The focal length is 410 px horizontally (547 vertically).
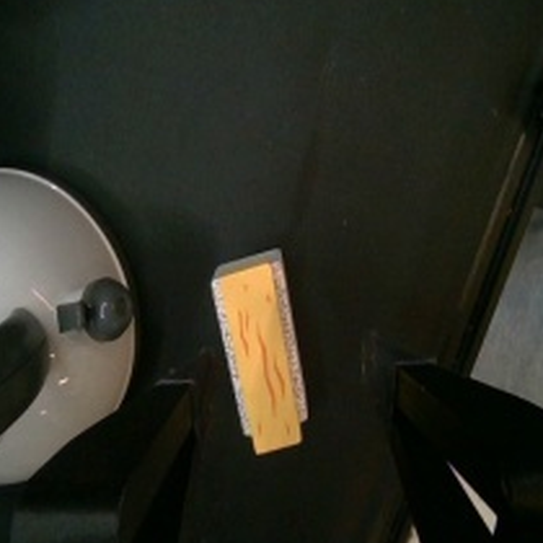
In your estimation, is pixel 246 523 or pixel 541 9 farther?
pixel 246 523

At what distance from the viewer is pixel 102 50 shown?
215mm

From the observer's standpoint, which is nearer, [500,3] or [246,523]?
[500,3]

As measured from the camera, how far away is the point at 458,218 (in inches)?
8.87

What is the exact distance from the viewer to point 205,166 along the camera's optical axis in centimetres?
22.4

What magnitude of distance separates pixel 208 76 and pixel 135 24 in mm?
41

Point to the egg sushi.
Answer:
(262,352)

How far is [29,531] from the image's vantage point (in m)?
0.068

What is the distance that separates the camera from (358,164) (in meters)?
0.221

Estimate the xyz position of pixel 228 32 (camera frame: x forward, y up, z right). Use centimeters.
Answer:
(21.1, 9.2, -2.2)

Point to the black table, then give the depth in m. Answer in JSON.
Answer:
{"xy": [337, 120], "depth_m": 0.217}

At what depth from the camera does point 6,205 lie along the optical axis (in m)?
0.195

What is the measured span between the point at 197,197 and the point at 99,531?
0.172 meters

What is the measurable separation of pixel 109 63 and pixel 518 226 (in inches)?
9.08

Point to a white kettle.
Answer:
[14,314]

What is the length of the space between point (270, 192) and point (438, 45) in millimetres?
103

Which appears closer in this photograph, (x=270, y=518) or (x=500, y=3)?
(x=500, y=3)

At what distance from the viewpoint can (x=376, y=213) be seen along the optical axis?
8.90 inches

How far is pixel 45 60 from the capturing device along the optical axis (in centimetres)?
21.7

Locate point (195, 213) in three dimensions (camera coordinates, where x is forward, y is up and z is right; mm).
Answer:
(229, 24, -43)
